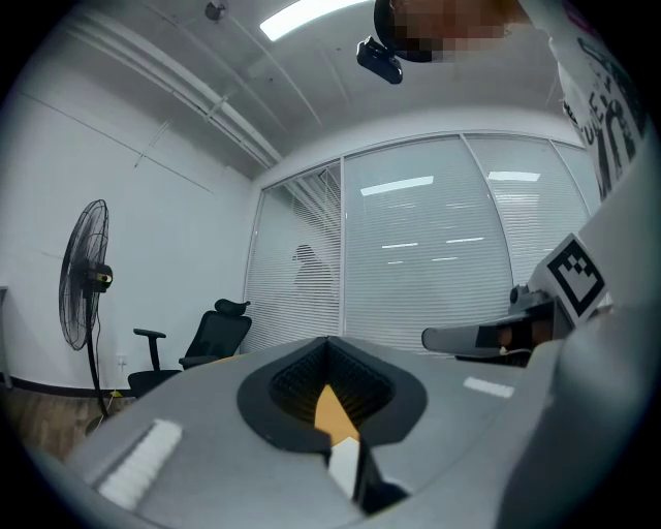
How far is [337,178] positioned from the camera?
4.382 ft

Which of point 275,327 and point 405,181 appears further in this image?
point 275,327

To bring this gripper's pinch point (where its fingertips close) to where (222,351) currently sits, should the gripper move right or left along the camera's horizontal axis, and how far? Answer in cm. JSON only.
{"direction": "left", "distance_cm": 76.3}

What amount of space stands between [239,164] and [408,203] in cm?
211.3

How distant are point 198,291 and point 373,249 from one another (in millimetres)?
1602

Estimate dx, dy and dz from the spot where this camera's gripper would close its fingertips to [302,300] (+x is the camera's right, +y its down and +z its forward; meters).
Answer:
(-0.198, 0.248, 1.086)

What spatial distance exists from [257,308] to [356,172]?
5.099ft

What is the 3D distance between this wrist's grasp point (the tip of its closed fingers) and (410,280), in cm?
92.6

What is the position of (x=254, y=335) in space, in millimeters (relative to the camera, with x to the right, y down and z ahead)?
(-690, 710, 1346)

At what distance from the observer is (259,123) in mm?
1695

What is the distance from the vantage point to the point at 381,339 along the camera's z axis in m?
0.87

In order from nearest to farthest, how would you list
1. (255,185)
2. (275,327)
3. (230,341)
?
(230,341) → (275,327) → (255,185)

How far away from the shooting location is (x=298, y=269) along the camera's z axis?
50.39 inches

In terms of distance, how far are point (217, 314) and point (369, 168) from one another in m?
1.82

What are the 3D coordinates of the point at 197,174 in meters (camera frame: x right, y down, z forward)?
(-1.379, -0.944, 1.262)

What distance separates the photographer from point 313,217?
52.87 inches

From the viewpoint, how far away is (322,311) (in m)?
1.09

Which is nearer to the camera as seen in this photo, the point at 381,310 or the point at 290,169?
the point at 381,310

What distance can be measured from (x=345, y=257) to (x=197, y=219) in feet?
4.91

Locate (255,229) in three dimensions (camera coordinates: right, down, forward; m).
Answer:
(-0.814, -0.368, 1.692)

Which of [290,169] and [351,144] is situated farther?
[290,169]

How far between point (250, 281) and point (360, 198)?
4.383 feet

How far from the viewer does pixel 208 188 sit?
1382 mm

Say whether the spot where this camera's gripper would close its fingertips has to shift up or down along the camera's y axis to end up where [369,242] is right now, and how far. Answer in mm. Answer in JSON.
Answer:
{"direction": "up", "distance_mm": 190}

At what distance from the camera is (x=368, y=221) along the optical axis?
1.10m

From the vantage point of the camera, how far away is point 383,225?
1.04 meters

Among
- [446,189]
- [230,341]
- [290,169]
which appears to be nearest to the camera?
[446,189]
